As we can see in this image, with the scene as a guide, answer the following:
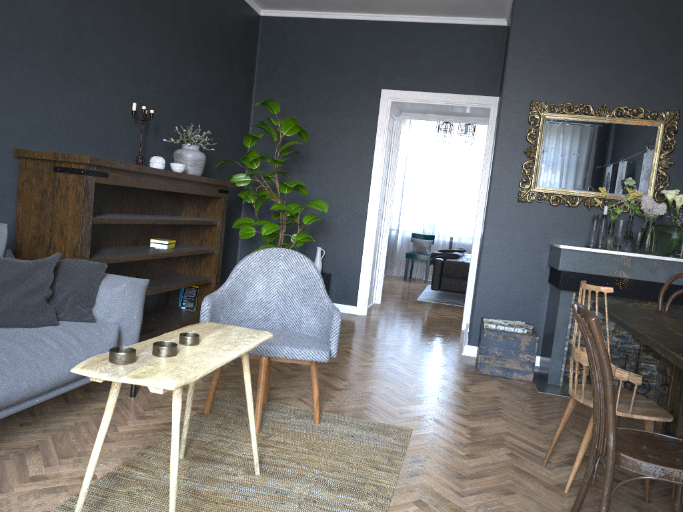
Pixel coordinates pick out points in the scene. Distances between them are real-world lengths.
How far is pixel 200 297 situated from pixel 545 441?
3033 mm

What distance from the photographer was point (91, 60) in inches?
144

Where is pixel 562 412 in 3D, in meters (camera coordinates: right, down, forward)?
(1.30, 0.87, 3.49)

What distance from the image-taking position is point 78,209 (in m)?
3.11

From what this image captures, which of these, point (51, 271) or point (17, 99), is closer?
point (51, 271)

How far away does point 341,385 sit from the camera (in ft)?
11.6

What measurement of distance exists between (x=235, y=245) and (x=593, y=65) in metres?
3.76

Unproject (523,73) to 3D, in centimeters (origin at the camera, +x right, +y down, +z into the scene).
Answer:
(139, -148, 453)

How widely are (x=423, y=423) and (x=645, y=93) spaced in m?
3.06

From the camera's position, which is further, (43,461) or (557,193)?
(557,193)

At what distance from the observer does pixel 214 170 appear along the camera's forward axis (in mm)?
5542

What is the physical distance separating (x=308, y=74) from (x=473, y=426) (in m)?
4.21

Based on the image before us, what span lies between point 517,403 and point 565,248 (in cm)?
111

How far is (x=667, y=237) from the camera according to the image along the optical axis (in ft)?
13.5

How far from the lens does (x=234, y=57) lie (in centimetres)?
565

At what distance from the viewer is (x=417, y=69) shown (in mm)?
5814

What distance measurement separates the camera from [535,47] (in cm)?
450

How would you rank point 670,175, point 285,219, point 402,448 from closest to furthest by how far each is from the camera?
point 402,448
point 670,175
point 285,219

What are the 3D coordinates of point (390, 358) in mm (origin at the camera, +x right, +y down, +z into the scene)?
(361, 684, 4354)

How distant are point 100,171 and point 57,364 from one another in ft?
4.30

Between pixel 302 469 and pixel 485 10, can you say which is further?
pixel 485 10

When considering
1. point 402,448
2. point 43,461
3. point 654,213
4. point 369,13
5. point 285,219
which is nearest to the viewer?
point 43,461

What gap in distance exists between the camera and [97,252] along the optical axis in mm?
3656
